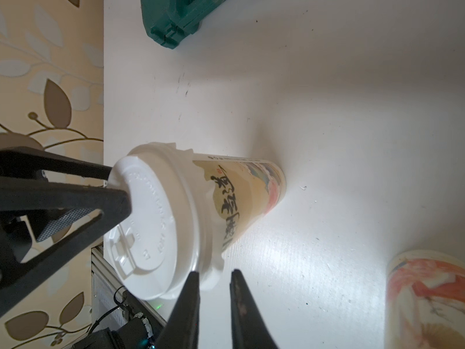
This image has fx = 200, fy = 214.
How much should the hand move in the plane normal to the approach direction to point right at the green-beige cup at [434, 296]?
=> 12.6 cm right and 2.1 cm down
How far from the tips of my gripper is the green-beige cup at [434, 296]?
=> 12.8 cm
